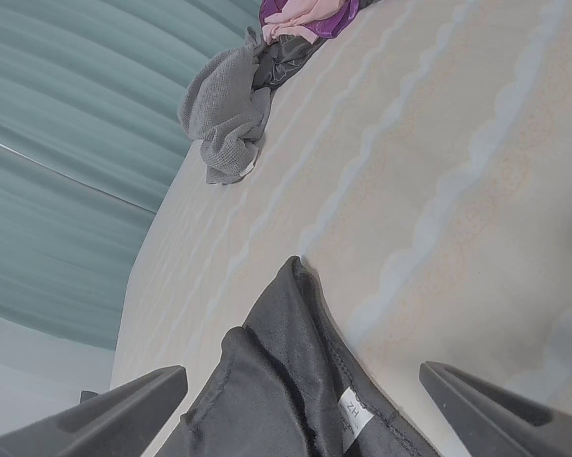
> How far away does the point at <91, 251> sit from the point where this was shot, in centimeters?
157.4 centimeters
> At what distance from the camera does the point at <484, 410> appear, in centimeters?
4.5 centimeters
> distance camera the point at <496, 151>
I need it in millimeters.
96 millimeters
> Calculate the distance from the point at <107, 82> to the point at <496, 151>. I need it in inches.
65.4 inches
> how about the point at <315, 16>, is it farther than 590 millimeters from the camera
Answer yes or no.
no
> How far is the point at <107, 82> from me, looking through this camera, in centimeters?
112.1 centimeters
